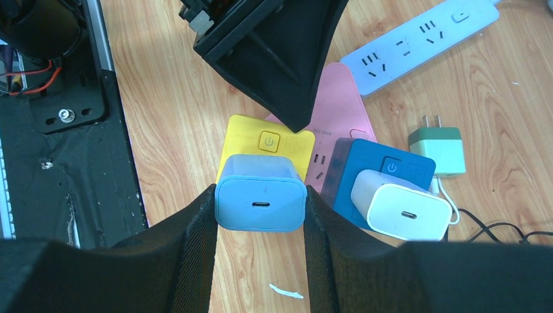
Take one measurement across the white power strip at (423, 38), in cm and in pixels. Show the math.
Physical size: about 4.4 cm
Edge pixels: (412, 19), (433, 56)
Size in pixels = sqrt((433 - 412)^2 + (56 - 19)^2) = 43 px
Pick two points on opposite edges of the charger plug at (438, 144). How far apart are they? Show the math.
Physical size: about 5.5 cm
Edge pixels: (421, 127), (465, 170)
Size in pixels = sqrt((465 - 421)^2 + (170 - 127)^2) = 62 px
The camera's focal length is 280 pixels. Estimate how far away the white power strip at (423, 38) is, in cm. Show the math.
Distance from the camera = focal length * physical size / size in pixels = 280 * 4.4 / 43 = 28.7 cm
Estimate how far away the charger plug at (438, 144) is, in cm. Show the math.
Distance from the camera = focal length * physical size / size in pixels = 280 * 5.5 / 62 = 24.8 cm
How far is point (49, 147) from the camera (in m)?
0.276
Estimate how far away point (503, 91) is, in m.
0.299
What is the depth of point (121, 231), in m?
0.268
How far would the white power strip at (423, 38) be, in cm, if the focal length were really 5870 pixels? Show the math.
Distance from the camera = focal length * physical size / size in pixels = 5870 * 4.4 / 43 = 600.7 cm
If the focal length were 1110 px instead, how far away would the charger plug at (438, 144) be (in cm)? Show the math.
Distance from the camera = focal length * physical size / size in pixels = 1110 * 5.5 / 62 = 98.5 cm
